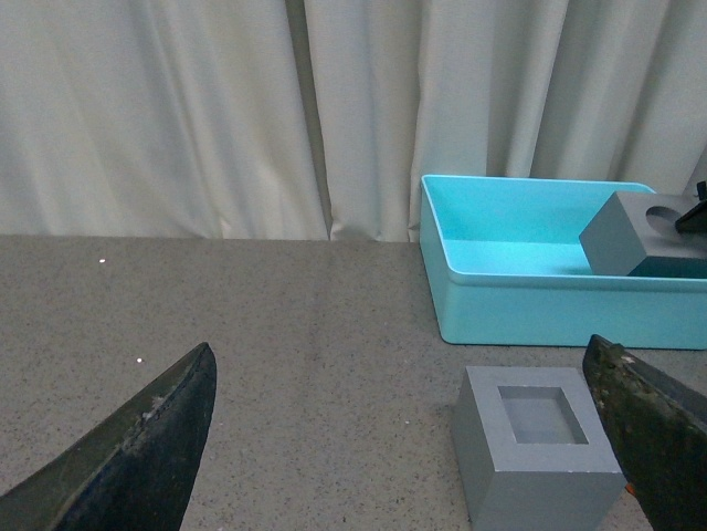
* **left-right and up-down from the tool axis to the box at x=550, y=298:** Right: 18.6 cm and down: 17.3 cm
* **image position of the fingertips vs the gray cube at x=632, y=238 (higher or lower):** Lower
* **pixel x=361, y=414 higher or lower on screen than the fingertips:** Lower
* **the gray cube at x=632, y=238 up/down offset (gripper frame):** Down: 12.6 cm
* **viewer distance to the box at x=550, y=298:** 43.5 cm
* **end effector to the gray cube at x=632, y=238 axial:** 32.3 cm
